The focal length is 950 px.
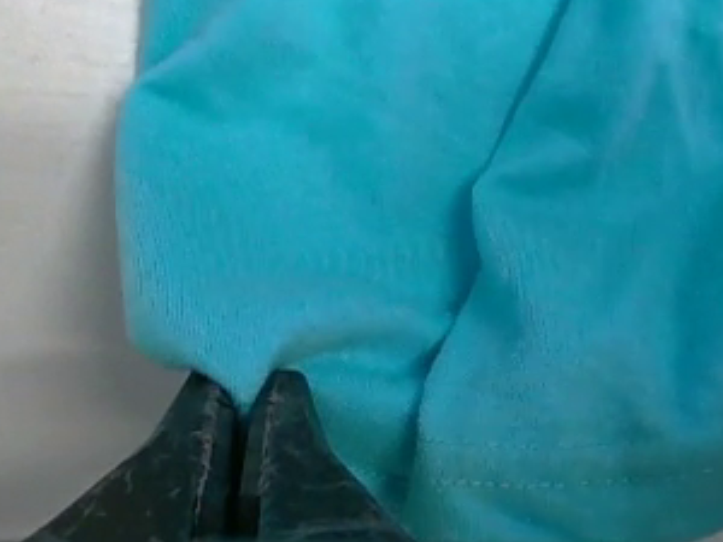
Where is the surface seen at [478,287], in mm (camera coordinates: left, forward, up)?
(-21, 170, -3)

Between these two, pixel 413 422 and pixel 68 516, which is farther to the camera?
pixel 413 422

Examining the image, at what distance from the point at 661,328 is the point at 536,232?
27 millimetres

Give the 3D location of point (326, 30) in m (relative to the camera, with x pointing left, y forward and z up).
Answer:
(0.006, 0.164, 0.041)

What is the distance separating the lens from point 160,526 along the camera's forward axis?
84 mm

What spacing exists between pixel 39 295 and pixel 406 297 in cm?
6.6

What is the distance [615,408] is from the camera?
0.160m

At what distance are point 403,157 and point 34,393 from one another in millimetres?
80

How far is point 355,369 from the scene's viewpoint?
0.158m

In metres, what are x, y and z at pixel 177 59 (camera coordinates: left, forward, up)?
(0.031, 0.156, 0.035)

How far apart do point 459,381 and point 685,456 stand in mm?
40

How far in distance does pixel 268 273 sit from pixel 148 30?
46 millimetres

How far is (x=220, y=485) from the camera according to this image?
0.097 meters

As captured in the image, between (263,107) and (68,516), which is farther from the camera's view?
(263,107)

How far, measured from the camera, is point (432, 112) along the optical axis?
17.3cm

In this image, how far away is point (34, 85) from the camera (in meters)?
0.159

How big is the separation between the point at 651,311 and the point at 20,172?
113mm

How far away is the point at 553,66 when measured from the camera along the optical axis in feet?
0.577

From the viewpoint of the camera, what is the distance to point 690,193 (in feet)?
0.597

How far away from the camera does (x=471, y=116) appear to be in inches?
6.92
